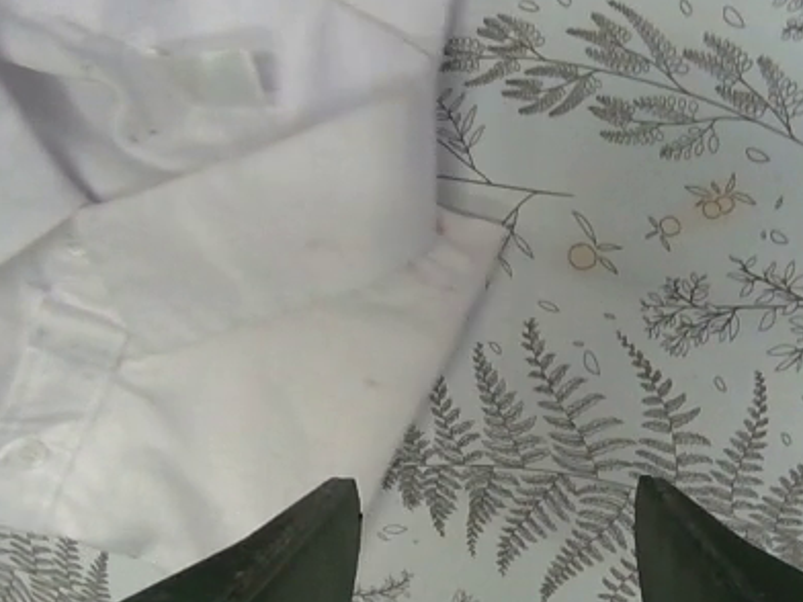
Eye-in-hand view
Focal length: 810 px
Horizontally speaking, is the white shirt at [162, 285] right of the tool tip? no
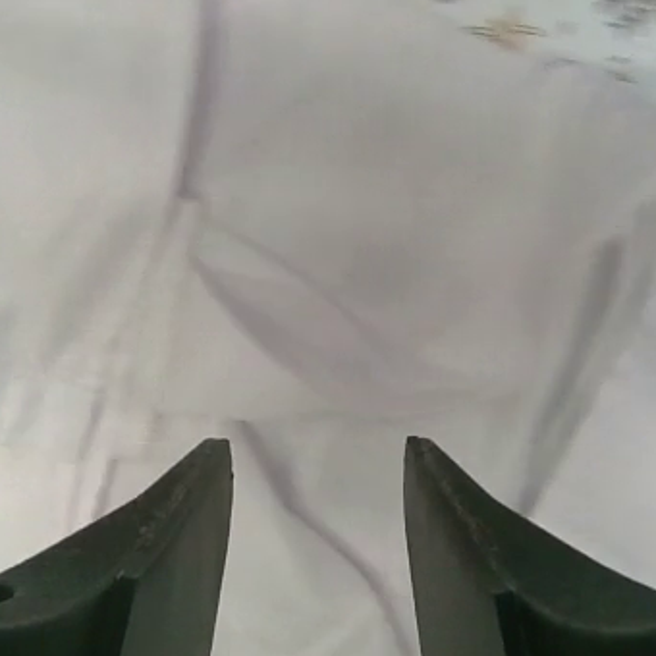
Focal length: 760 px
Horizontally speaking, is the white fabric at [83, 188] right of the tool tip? no
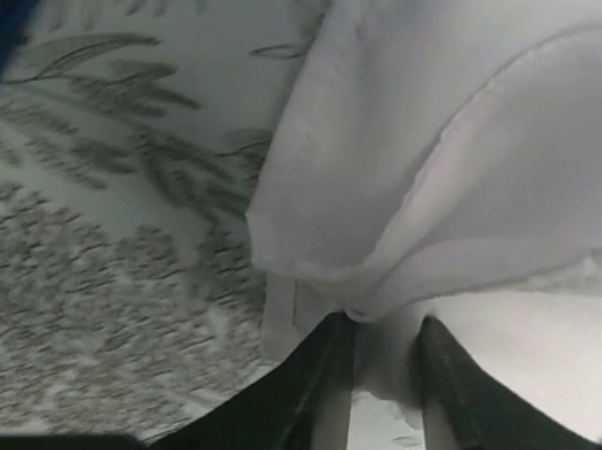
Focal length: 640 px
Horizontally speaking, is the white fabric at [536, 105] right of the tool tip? yes
